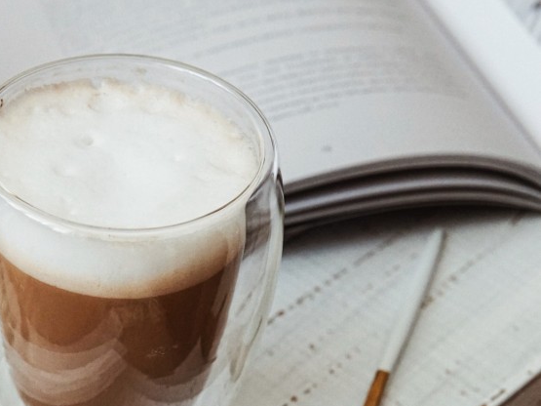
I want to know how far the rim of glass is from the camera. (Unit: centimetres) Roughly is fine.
37 cm
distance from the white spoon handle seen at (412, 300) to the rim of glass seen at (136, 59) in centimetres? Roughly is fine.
14 cm
